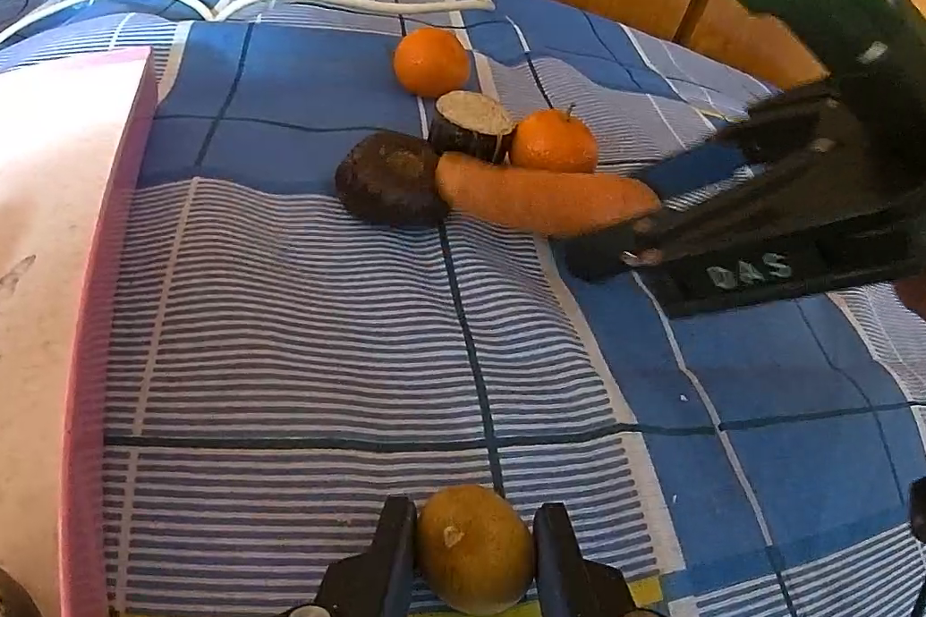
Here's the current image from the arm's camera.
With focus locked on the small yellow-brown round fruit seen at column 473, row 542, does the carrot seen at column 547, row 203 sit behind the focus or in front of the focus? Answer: behind the focus
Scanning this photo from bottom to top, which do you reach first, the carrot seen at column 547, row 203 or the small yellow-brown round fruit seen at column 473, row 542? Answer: the small yellow-brown round fruit
